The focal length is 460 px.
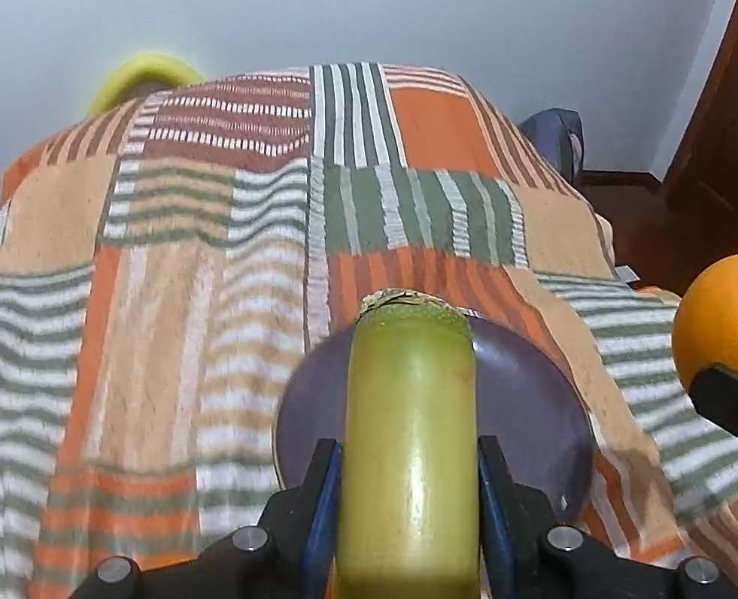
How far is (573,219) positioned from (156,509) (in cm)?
49.4

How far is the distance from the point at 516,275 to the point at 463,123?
0.244 m

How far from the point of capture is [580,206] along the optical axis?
0.511m

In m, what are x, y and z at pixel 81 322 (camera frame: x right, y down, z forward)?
(-0.223, 0.014, 0.308)

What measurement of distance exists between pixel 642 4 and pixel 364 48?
1.092m

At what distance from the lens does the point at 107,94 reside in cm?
97.3

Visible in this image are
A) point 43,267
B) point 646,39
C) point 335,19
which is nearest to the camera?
point 43,267

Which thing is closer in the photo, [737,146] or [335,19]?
[335,19]

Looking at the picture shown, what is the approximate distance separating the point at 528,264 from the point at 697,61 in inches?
76.71

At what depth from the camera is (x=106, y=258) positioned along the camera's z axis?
1.123ft

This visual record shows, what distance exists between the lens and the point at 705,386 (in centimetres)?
11.3

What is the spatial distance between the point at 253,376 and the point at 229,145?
27.1cm

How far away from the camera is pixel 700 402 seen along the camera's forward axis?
0.377ft

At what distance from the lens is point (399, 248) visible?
0.388m

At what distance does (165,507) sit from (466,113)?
1.838 ft

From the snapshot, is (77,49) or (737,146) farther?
(737,146)

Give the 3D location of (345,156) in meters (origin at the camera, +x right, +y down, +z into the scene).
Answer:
(-0.026, -0.151, 0.473)

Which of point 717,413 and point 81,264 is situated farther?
point 81,264

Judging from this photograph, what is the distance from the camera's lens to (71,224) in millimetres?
354

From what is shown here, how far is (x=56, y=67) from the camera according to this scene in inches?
34.59

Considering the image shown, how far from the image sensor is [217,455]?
9.65 inches

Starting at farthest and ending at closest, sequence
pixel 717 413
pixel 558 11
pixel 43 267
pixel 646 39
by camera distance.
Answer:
1. pixel 646 39
2. pixel 558 11
3. pixel 43 267
4. pixel 717 413

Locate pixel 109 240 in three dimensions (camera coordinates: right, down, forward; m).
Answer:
(-0.224, -0.054, 0.352)
